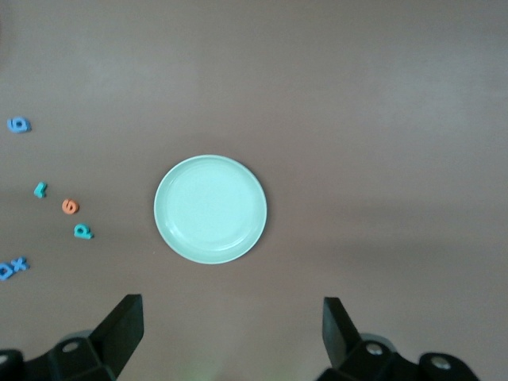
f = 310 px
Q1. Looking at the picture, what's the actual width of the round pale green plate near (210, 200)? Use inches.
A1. ~8 in

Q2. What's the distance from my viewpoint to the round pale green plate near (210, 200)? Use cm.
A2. ~56 cm

